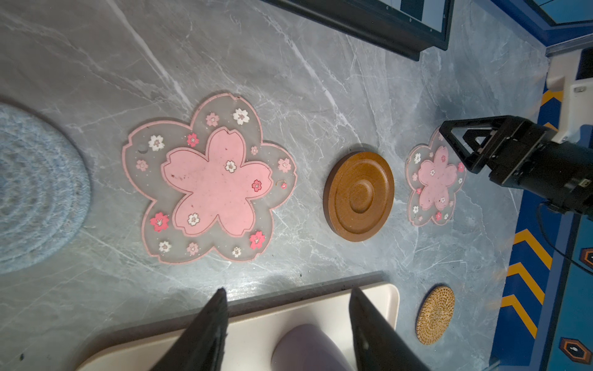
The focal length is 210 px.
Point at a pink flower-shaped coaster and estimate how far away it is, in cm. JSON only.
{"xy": [215, 178], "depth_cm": 19.7}
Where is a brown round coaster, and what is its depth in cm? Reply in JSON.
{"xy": [359, 189], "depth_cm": 26.8}
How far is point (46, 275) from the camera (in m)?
0.157
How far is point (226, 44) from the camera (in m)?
0.187
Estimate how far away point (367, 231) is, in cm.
27.4
